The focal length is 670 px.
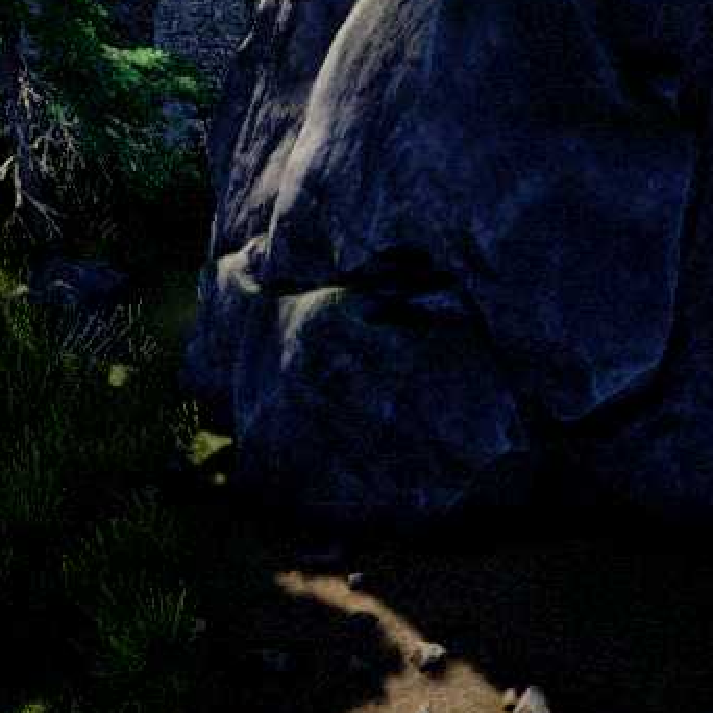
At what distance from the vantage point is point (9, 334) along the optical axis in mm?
9022

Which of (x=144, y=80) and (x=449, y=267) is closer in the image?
(x=449, y=267)

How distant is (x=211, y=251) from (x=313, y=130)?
3059mm

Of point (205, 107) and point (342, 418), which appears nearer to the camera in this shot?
point (342, 418)

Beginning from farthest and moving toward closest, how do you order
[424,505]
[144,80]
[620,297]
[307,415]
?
1. [144,80]
2. [307,415]
3. [424,505]
4. [620,297]

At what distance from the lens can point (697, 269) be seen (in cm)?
604

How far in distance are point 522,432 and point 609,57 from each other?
11.9ft

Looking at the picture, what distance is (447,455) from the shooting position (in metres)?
6.17

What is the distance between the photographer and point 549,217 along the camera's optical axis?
5885 mm

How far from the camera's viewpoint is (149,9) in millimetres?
25592

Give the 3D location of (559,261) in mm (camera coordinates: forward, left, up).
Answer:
(5853, -1863, 860)

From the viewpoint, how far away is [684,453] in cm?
609

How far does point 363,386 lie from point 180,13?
21.6 m

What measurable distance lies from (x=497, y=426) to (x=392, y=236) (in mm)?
1994

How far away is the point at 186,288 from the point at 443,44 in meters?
8.33

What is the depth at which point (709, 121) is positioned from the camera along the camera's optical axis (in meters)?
5.95

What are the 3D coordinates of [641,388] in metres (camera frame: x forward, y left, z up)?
(5.87, -2.66, -0.30)

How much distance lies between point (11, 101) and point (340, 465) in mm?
7881

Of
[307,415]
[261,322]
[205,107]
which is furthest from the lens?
[205,107]

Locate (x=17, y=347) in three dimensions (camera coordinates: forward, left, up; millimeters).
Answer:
(9113, 4109, 102)

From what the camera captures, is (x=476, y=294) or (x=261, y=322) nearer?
(x=476, y=294)

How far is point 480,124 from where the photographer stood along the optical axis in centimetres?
598

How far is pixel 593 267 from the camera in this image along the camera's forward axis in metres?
5.83
